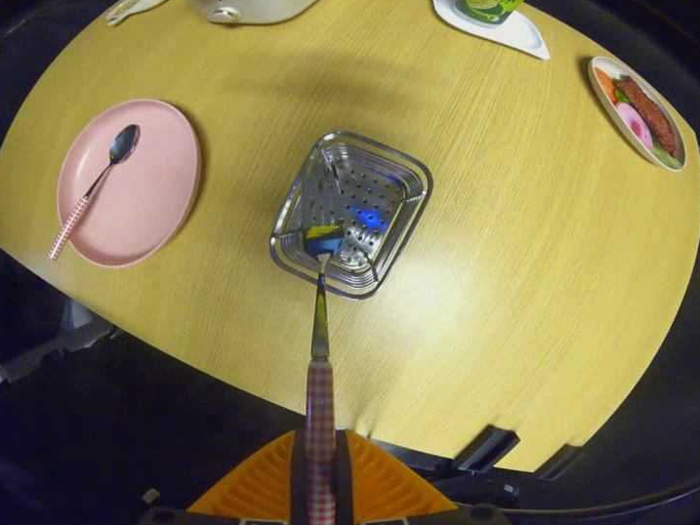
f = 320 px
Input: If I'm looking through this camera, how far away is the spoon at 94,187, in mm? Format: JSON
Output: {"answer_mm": 278}
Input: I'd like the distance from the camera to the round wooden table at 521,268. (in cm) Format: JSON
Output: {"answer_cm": 27.5}
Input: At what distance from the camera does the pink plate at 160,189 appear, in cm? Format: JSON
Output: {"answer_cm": 28.5}
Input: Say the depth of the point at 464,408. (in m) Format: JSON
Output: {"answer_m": 0.297}
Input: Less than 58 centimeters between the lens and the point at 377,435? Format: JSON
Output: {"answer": true}
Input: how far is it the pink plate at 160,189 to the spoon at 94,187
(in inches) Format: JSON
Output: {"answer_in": 4.0}
